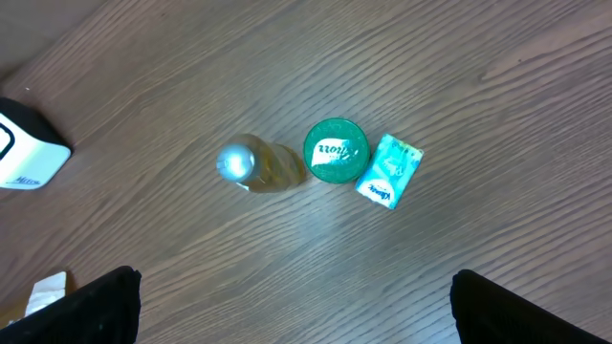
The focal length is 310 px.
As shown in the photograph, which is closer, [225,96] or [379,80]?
[379,80]

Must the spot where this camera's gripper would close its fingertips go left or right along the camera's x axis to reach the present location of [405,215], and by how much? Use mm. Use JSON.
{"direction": "right", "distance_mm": 123}

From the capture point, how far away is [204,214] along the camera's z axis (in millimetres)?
418

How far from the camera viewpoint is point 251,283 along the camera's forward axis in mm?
405

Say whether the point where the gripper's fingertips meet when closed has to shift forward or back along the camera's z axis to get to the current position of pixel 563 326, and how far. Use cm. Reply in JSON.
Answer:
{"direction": "back", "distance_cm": 3.3}

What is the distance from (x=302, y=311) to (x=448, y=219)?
8.31 inches

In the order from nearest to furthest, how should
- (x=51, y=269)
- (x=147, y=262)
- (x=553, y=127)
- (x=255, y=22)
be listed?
(x=553, y=127), (x=255, y=22), (x=147, y=262), (x=51, y=269)

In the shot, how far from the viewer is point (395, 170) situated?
13.59 inches

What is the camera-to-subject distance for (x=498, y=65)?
353 mm

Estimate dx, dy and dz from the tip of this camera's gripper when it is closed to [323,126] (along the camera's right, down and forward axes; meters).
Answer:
(0.020, -0.078, 0.207)

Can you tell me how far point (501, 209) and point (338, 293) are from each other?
214 millimetres

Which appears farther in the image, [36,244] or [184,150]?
[36,244]

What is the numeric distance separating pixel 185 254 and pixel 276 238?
0.432 ft

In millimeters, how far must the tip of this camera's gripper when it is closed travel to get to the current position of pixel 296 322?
338

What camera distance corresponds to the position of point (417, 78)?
1.211ft

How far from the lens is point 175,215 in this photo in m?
0.43

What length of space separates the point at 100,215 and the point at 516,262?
1.793 feet

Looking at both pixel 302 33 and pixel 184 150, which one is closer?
pixel 302 33

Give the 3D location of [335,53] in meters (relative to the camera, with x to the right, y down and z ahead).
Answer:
(0.040, -0.148, 0.388)

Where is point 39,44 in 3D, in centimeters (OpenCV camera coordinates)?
(-39.5, -19.0, 46.0)

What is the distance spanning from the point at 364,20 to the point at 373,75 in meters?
0.07

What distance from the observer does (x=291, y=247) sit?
39.5 cm

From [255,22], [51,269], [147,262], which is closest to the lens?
[255,22]

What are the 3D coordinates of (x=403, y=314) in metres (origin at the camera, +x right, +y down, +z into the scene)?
(0.120, 0.172, 0.369)

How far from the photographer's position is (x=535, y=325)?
0.207ft

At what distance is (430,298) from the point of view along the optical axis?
1.193 feet

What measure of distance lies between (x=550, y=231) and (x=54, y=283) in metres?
0.65
